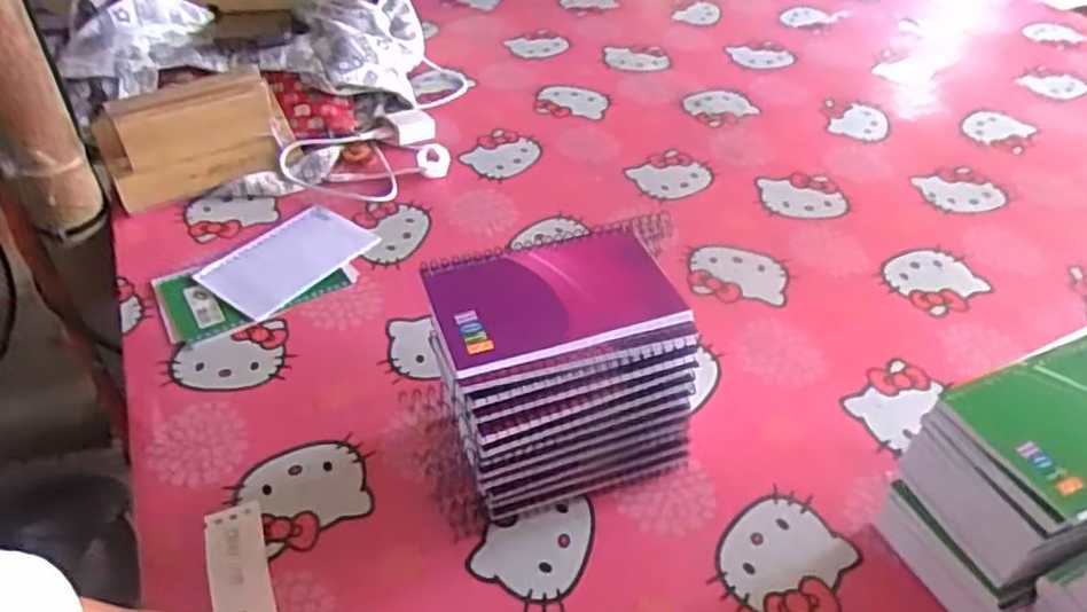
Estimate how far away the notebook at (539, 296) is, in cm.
42.8
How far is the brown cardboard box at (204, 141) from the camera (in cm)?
69.2
